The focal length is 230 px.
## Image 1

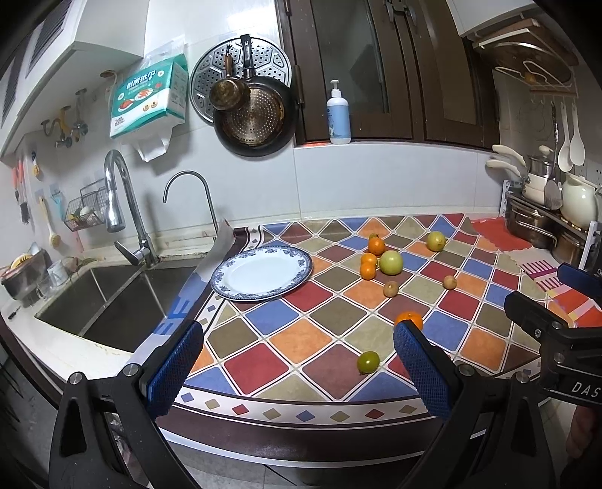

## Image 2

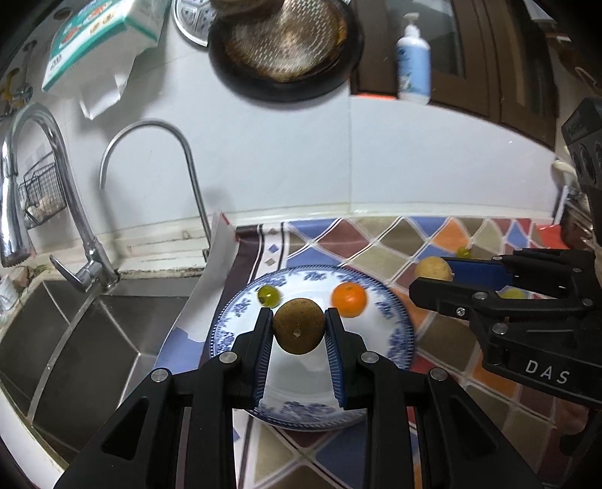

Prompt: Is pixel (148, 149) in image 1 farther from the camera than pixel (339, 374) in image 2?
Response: yes

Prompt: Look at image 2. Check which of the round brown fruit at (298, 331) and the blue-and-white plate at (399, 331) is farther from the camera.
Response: the blue-and-white plate

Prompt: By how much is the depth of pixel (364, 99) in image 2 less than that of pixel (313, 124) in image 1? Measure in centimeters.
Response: 29.8cm

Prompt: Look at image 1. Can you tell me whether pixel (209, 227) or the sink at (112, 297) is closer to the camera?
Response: the sink at (112, 297)

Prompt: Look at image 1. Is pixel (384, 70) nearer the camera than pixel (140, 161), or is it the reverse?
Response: pixel (384, 70)

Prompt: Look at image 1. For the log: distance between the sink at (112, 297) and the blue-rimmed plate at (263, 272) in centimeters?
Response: 44.8cm

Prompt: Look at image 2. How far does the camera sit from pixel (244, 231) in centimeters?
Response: 36.8cm

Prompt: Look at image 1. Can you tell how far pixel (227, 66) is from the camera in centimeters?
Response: 42.7cm

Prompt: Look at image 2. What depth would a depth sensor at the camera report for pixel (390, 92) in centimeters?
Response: 31.9cm

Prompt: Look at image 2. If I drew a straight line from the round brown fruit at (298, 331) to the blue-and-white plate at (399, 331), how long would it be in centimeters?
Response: 16.2cm

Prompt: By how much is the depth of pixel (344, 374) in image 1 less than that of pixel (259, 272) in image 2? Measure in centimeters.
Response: 8.4cm

